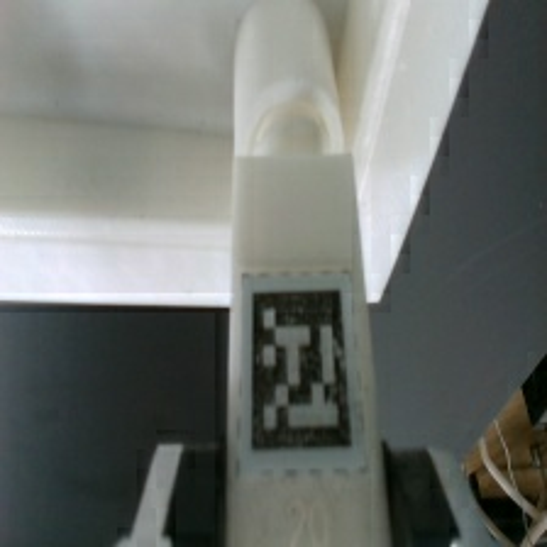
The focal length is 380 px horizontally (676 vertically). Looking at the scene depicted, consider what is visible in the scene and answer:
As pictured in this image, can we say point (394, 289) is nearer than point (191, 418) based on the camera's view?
Yes

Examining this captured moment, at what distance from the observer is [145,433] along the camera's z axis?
0.26 metres

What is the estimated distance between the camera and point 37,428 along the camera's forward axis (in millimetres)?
248

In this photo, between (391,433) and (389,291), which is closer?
(389,291)

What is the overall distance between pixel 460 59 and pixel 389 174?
1.10 inches

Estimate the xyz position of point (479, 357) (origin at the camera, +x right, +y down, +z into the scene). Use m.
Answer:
(0.129, 0.032, 0.248)

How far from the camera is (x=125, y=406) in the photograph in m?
0.24

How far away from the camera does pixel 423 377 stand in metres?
0.25

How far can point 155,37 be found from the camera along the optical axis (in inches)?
4.94

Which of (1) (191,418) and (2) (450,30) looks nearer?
(2) (450,30)

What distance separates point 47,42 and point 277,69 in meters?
0.07

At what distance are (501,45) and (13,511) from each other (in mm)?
373

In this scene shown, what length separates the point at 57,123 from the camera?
136mm

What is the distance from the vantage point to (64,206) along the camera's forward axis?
125 millimetres

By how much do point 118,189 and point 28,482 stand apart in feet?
0.75

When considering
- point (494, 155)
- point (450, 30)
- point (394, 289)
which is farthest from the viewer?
point (394, 289)

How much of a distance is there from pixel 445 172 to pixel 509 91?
2.9 centimetres

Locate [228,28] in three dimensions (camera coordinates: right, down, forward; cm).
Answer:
(-1.6, -4.4, 12.5)

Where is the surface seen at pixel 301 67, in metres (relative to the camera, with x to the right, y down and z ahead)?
(0.007, -0.032, 0.108)

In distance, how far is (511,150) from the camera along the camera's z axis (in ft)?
0.54

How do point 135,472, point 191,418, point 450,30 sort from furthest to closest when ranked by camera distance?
point 135,472, point 191,418, point 450,30

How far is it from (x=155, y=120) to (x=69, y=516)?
0.27m

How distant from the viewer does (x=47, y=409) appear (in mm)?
237
